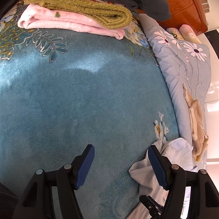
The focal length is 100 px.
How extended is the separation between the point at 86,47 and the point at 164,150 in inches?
13.97

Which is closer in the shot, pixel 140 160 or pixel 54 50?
pixel 54 50

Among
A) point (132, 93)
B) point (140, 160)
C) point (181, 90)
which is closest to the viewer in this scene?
point (140, 160)

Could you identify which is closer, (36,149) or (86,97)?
(36,149)

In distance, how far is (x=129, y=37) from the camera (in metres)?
0.322

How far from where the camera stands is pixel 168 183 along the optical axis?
0.052 m

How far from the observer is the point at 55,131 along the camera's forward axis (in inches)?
5.36

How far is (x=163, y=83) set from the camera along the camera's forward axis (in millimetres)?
370

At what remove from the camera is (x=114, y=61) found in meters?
0.239

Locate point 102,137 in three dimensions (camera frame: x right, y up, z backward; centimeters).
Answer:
(-1.3, -4.9, -17.9)

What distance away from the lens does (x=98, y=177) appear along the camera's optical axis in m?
0.153

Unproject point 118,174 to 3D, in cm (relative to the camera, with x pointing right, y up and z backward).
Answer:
(1.4, -12.7, -17.5)

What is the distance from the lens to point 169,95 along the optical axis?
1.242 ft

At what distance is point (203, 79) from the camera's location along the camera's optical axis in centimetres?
59.6

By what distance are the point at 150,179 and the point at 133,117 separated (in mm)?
146

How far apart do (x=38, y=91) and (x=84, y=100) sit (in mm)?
81

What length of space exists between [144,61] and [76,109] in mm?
294

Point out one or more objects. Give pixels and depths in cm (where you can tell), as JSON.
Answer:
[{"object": "pale shirt", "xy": [174, 156], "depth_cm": 28.2}, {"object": "grey flowered quilt", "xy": [182, 67], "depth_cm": 45.1}, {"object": "beige garment", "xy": [197, 127], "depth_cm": 37.9}, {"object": "blanket", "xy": [71, 100], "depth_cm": 16.1}, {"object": "wooden cabinet", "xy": [184, 15]}]
